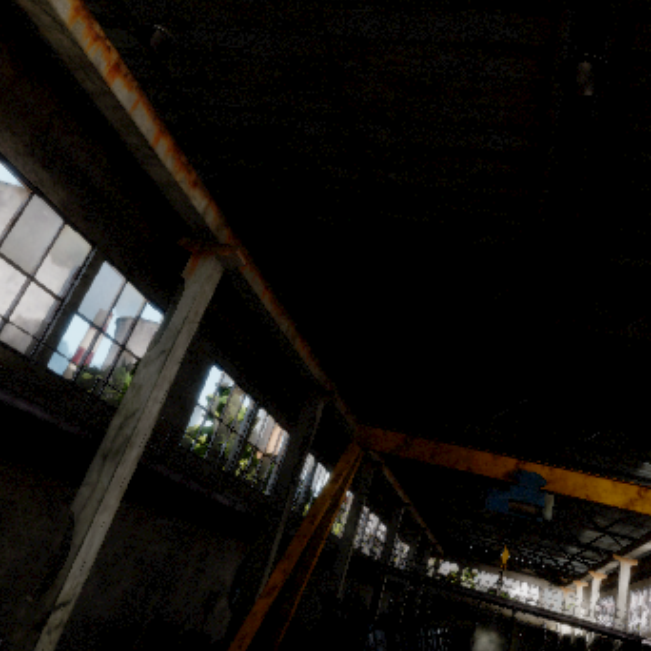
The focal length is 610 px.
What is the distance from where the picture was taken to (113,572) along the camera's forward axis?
1587cm

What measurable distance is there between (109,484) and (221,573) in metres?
12.9

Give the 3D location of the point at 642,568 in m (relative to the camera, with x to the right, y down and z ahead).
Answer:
(21.40, 16.22, 39.23)

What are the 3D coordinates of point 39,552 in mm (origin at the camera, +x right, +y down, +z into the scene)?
(-5647, 4544, 13411)

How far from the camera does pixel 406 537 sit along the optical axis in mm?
57080

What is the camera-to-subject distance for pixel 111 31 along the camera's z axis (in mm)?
9956

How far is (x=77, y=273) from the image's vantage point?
42.2 feet

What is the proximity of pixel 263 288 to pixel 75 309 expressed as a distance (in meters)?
3.72

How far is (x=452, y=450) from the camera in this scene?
1681cm

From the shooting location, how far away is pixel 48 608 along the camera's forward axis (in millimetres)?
9461

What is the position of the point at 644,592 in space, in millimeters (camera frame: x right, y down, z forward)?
(20821, 17285, 38001)

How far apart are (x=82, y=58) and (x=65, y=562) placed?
7085 millimetres

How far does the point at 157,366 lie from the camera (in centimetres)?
1079

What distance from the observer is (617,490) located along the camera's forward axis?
15262 millimetres

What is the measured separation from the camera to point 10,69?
10500 millimetres
